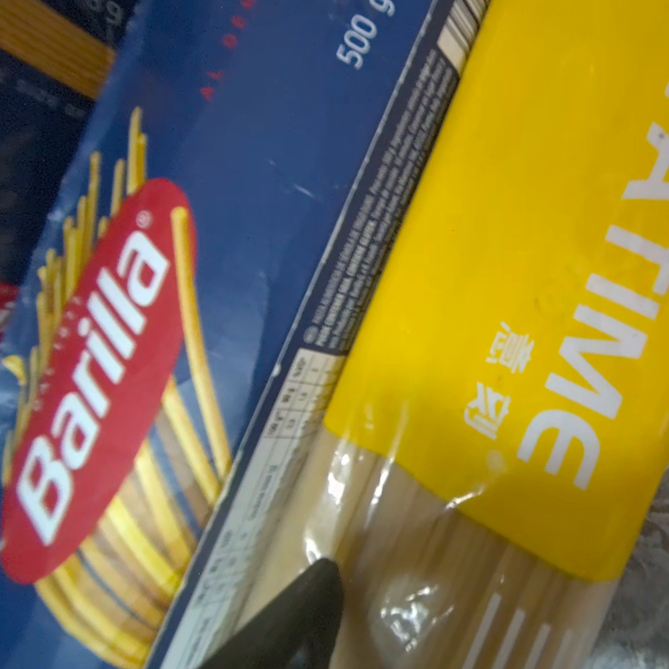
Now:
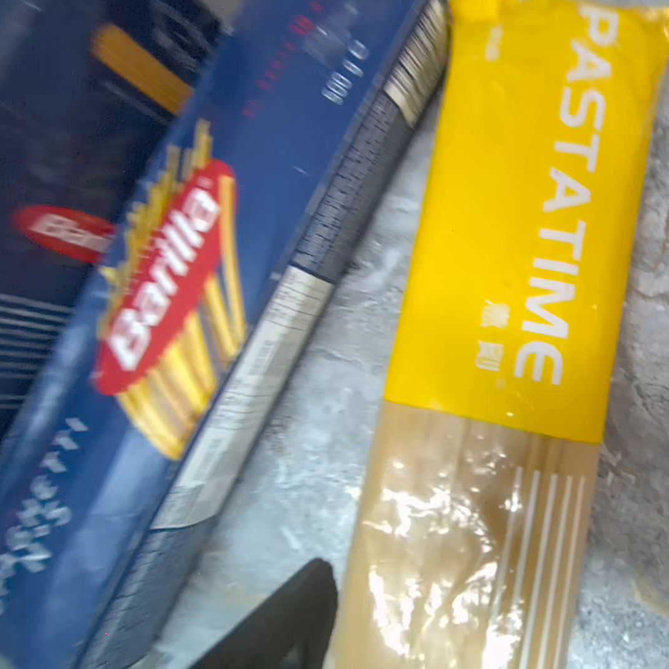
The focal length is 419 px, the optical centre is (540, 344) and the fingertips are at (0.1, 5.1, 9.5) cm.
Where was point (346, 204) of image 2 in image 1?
[378, 237]
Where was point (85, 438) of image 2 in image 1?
out of view
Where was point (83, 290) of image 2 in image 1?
out of view
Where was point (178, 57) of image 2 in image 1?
[88, 1]
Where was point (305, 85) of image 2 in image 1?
[302, 37]
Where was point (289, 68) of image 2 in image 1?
[273, 8]
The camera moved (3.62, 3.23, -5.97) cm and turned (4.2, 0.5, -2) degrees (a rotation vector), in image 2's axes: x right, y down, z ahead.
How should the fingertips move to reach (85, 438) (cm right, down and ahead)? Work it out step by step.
Match in image 1: out of view, so can't triangulate
Depth by eye ~ 14.2 cm
Right of the camera ~ -15.5 cm
Down from the camera ~ 3.0 cm
From the fingertips = (right, down, depth) - fingertips = (-15.5, 3.0, 14.2) - (0.1, 5.1, 9.5) = (-15.6, -2.1, 4.7) cm
Between the fingers? no
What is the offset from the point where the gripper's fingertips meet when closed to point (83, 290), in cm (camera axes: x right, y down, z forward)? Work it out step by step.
Match in image 1: out of view, so can't triangulate
Depth by eye ~ 15.8 cm
Right of the camera ~ -17.3 cm
Down from the camera ~ -1.9 cm
From the fingertips = (right, down, depth) - fingertips = (-17.3, -1.9, 15.8) - (0.1, 5.1, 9.5) = (-17.4, -7.0, 6.3) cm
Between the fingers? no
